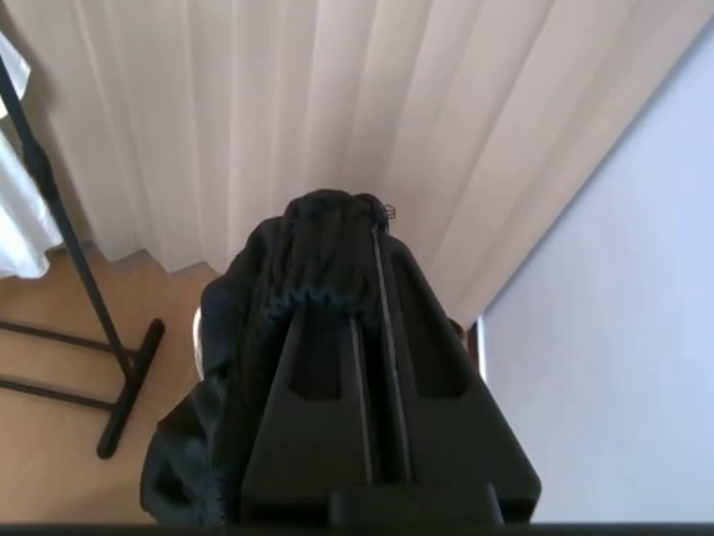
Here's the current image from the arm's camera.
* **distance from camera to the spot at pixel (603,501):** 82.5 centimeters
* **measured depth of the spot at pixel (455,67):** 89.7 centimeters
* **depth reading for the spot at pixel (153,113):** 106.7 centimeters
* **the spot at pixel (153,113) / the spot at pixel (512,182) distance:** 81.0 centimeters
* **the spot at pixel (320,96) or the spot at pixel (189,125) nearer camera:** The spot at pixel (320,96)
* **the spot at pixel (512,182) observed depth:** 109.4 centimeters
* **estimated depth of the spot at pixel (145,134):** 109.3 centimeters
